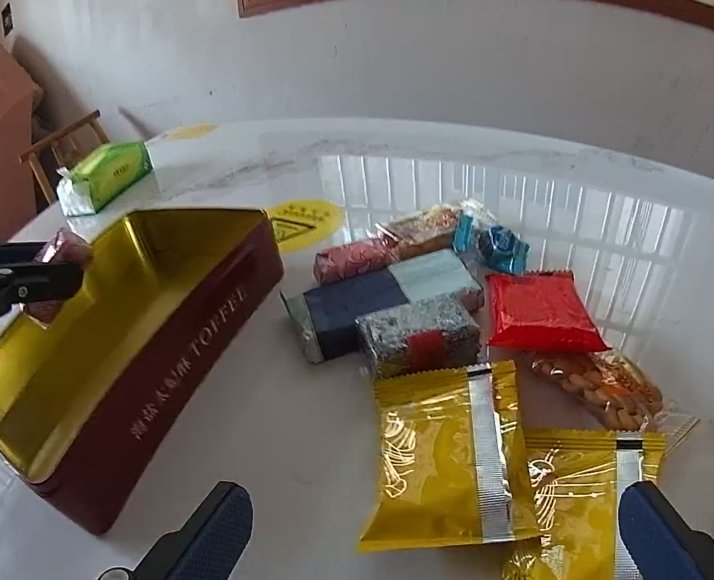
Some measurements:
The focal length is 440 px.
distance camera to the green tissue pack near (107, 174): 55.4 cm
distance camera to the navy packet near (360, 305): 26.2 cm
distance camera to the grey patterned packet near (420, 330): 22.4 cm
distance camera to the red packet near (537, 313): 21.5 cm
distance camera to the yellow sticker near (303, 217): 40.3 cm
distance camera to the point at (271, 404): 23.4 cm
